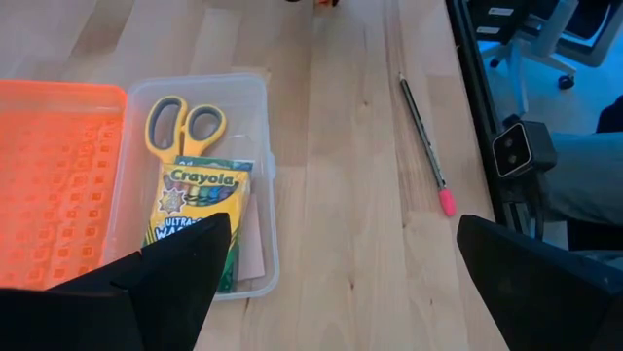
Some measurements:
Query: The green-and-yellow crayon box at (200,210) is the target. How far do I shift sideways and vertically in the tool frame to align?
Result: 10.1 centimetres left, 5.4 centimetres down.
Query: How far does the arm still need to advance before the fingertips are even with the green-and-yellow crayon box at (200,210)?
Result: 13.0 centimetres.
